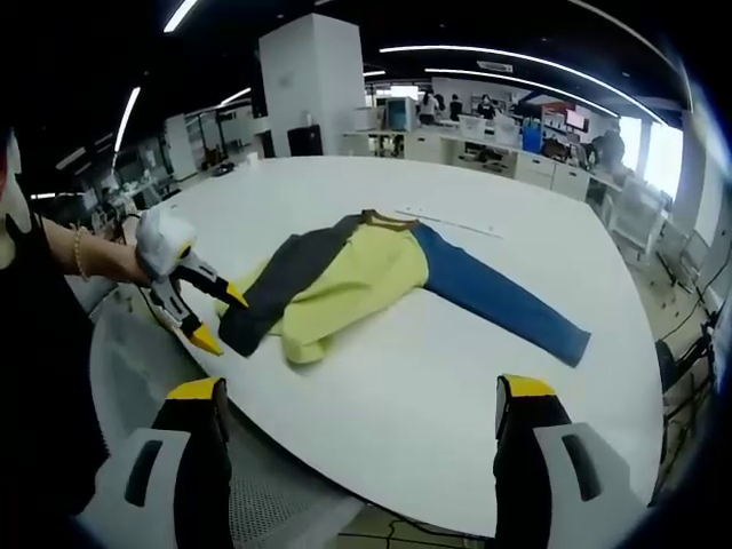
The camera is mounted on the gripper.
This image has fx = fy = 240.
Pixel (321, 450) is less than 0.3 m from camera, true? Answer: yep
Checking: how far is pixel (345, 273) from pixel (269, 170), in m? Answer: About 1.097 m.
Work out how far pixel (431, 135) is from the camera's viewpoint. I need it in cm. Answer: I'd estimate 203.4 cm.
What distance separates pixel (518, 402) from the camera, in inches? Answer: Estimated at 2.9 in.
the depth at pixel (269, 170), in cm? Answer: It's roughly 121.3 cm from the lens.
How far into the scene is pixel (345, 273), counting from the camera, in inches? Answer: About 16.9 in.
